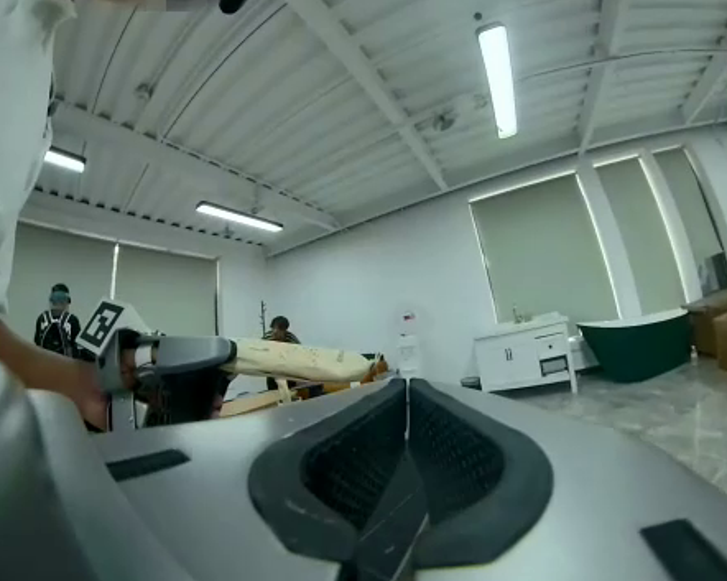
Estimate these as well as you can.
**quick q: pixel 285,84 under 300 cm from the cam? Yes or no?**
yes

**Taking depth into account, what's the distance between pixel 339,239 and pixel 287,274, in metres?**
1.364

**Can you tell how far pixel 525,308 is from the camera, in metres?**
2.695

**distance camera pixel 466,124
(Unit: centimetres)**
204.1

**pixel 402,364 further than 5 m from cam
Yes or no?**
no

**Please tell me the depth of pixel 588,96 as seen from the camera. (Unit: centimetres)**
138.6

